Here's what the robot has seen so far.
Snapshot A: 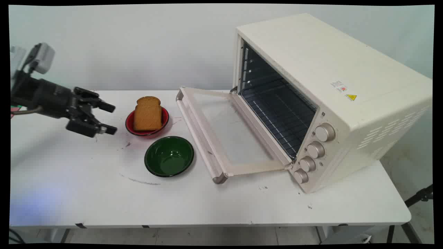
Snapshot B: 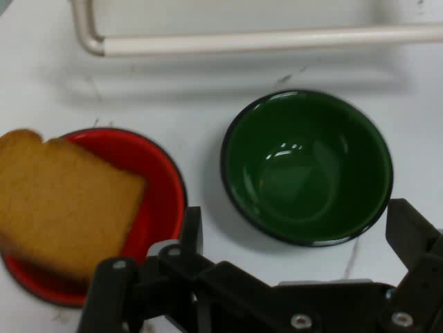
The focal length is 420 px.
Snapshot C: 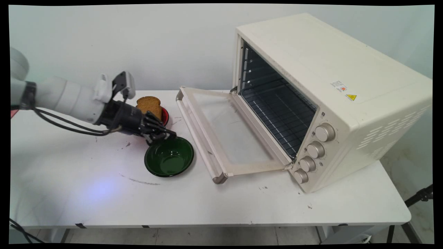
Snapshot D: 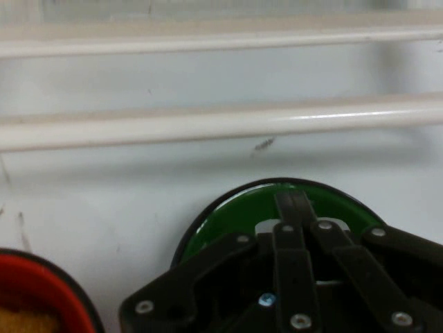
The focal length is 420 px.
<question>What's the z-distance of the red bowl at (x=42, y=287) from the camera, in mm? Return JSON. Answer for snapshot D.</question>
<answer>{"value_mm": 240}</answer>
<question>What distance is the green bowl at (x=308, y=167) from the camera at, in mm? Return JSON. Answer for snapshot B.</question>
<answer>{"value_mm": 416}</answer>
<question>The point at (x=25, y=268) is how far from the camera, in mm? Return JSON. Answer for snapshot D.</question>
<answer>{"value_mm": 234}</answer>
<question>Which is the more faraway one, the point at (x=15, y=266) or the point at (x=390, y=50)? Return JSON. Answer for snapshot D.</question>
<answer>{"value": "point at (x=390, y=50)"}</answer>
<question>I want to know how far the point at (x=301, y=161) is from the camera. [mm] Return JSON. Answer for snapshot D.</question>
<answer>{"value_mm": 322}</answer>
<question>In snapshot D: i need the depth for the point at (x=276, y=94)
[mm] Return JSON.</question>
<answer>{"value_mm": 343}</answer>
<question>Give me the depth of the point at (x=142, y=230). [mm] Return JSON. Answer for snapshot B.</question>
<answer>{"value_mm": 396}</answer>
